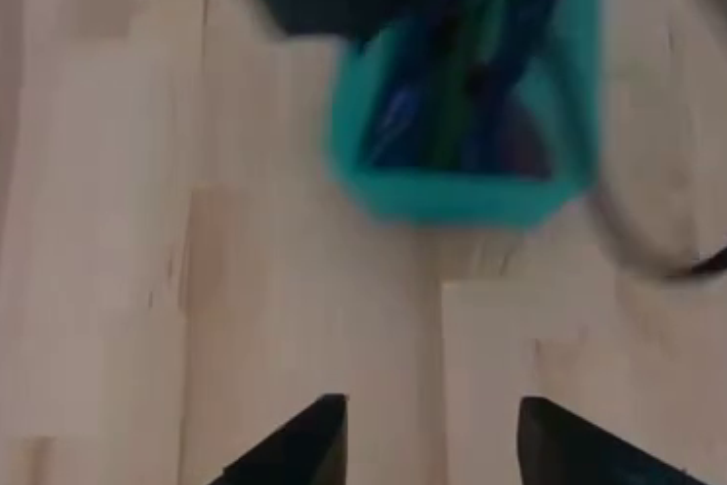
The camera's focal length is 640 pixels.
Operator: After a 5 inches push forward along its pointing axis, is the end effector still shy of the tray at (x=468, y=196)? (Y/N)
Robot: Y
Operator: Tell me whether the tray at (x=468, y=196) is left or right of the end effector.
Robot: right
